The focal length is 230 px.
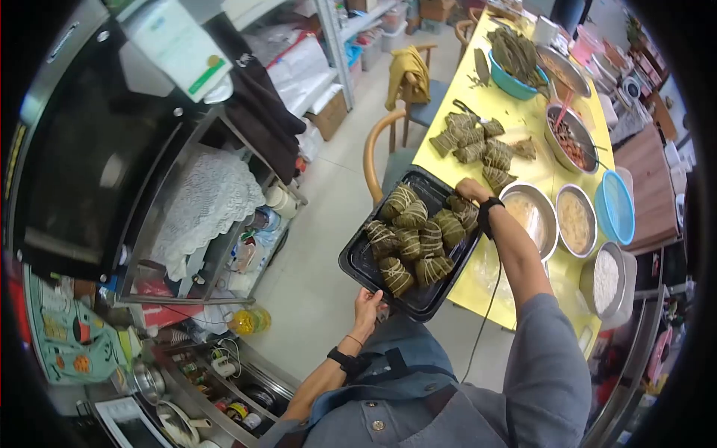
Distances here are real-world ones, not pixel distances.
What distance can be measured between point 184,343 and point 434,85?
9.380ft

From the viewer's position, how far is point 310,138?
4.856 ft

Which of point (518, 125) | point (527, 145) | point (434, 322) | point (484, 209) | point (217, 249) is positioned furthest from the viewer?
point (434, 322)

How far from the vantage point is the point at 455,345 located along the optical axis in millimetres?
1832

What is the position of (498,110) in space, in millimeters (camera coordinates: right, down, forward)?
(577, -445, 689)

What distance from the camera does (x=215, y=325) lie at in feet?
3.485

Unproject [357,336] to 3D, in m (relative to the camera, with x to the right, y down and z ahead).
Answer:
(0.010, 0.237, 0.440)

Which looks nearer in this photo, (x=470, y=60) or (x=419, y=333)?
(x=419, y=333)

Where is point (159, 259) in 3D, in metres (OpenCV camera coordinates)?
(-0.884, 0.163, 0.765)

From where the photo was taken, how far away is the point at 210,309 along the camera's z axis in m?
1.049

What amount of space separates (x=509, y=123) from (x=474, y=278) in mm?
610

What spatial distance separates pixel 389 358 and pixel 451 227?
345 millimetres

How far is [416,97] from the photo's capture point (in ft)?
3.427

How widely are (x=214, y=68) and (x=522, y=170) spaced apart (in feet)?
3.421

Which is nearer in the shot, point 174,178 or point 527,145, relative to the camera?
point 527,145

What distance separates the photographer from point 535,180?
601 millimetres

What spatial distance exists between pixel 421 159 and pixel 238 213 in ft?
2.647

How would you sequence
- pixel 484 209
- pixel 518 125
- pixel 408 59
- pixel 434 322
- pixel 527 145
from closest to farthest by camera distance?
pixel 484 209
pixel 527 145
pixel 518 125
pixel 408 59
pixel 434 322

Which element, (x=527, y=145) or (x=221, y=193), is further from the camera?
(x=221, y=193)

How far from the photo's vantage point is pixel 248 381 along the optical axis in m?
1.120

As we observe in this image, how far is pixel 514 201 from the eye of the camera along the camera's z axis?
552 millimetres

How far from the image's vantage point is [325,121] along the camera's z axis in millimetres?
1461

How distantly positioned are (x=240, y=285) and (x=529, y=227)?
1.504 m
